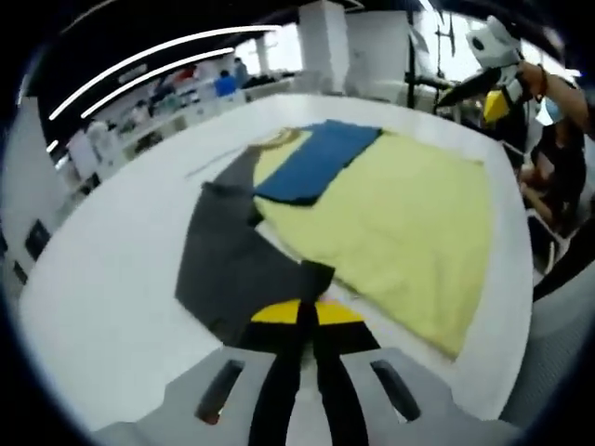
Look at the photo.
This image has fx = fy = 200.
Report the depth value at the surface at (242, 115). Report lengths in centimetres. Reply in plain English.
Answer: The depth is 68.8 centimeters.
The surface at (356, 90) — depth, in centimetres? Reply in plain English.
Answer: 323.4 centimeters.
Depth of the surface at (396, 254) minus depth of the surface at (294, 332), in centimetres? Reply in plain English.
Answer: Something like 8.9 centimeters.
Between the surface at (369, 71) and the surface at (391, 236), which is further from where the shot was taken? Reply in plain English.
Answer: The surface at (369, 71) sits farther back.
